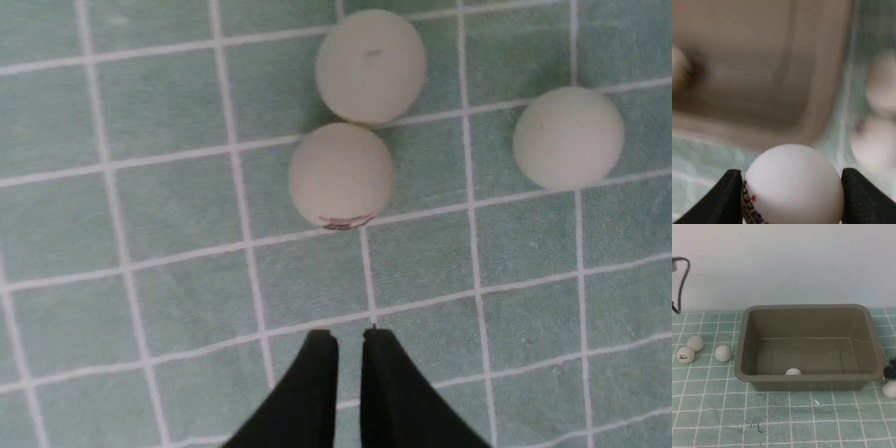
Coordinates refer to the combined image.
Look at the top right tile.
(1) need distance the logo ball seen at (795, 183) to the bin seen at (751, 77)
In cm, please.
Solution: ~17.6 cm
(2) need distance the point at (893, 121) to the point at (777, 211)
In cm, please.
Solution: ~16.3 cm
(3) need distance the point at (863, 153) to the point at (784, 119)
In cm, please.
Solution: ~7.1 cm
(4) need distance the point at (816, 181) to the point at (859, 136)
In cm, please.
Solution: ~14.5 cm
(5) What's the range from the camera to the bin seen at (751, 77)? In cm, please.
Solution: ~25.5 cm
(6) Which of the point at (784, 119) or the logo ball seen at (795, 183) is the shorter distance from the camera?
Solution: The logo ball seen at (795, 183)
